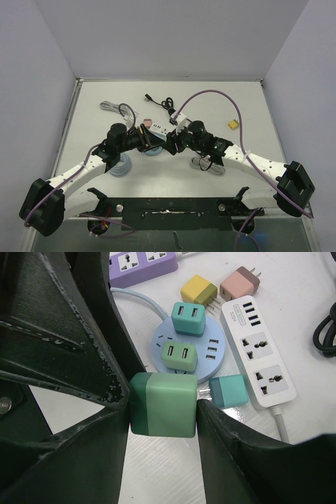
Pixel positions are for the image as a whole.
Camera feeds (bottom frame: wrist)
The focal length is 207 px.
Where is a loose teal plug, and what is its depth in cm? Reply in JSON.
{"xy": [228, 391], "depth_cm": 27.0}
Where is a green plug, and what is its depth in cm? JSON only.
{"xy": [163, 404], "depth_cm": 12.9}
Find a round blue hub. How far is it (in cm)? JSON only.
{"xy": [218, 325], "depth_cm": 29.1}
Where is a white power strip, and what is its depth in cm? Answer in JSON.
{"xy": [257, 351], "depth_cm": 27.1}
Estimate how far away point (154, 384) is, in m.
0.128
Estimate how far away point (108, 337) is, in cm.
14.9
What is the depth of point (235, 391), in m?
0.268
